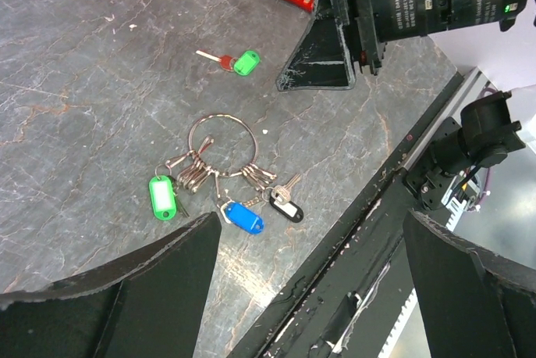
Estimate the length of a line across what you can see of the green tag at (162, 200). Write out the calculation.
Real size ≈ 4.7 cm
Edges: (159, 177), (166, 220)
Size in the image = √((166 − 159)² + (220 − 177)²) = 44 px
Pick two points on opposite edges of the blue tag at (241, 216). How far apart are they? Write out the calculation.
Real size ≈ 4.9 cm
Edges: (226, 206), (261, 230)
Size in the image = √((261 − 226)² + (230 − 206)²) = 42 px
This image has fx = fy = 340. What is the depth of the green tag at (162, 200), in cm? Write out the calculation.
Depth = focal length × real size / size in the image = 340 × 4.7 / 44 = 36.3 cm
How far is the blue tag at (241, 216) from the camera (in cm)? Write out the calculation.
Depth = focal length × real size / size in the image = 340 × 4.9 / 42 = 39.7 cm
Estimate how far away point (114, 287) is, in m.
0.071
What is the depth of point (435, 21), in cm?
25.6
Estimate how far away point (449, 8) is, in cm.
24.8
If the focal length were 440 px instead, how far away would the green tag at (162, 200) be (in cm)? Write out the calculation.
Depth = focal length × real size / size in the image = 440 × 4.7 / 44 = 47.0 cm
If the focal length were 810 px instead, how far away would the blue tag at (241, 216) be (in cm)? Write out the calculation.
Depth = focal length × real size / size in the image = 810 × 4.9 / 42 = 94.5 cm
